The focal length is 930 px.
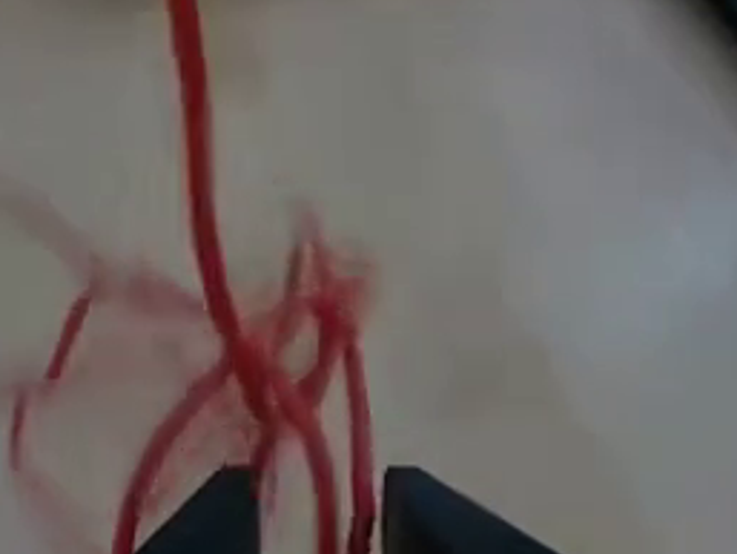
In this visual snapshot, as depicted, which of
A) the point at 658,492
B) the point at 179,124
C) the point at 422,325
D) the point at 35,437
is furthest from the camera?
the point at 179,124

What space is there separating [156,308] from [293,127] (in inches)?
3.49

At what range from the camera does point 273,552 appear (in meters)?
0.21

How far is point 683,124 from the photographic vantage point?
345 mm

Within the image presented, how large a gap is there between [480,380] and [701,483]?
0.06m

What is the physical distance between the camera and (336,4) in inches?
14.29

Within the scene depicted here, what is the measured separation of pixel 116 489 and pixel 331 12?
0.689 ft

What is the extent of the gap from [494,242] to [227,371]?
9.6 cm

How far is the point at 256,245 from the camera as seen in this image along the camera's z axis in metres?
0.28

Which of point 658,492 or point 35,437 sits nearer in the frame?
point 35,437

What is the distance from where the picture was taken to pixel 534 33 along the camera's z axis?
368mm

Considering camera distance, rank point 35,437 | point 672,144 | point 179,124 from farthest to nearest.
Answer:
point 672,144 → point 179,124 → point 35,437

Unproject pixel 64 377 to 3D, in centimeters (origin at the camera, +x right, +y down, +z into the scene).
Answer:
(-8.2, 2.7, 24.1)

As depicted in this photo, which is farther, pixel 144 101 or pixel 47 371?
pixel 144 101

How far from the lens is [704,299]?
29.3cm

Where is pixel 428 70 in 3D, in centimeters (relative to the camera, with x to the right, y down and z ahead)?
(2.0, -7.3, 34.5)

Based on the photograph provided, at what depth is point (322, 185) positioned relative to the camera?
30.0 cm

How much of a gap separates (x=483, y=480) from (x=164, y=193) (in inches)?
5.12

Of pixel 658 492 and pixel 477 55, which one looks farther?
pixel 477 55

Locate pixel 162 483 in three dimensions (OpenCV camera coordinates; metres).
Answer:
(-0.052, 0.052, 0.225)

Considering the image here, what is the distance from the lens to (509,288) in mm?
284

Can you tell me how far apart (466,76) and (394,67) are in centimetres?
2.6

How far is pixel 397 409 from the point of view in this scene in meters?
0.25
